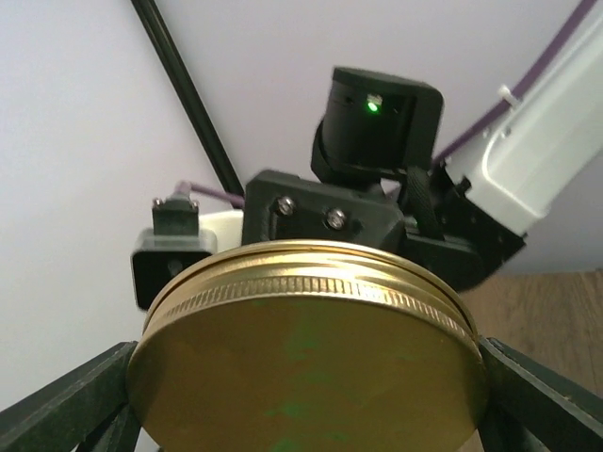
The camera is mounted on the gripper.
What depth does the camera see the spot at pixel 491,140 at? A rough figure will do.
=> Close to 0.22 m.
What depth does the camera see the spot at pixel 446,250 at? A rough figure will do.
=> Close to 0.22 m.
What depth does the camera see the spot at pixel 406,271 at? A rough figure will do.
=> Close to 0.08 m.
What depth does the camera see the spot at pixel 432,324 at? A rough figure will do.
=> Close to 0.07 m.
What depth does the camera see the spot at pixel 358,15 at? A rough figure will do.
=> Close to 0.57 m.
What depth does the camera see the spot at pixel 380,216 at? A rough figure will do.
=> Close to 0.14 m.
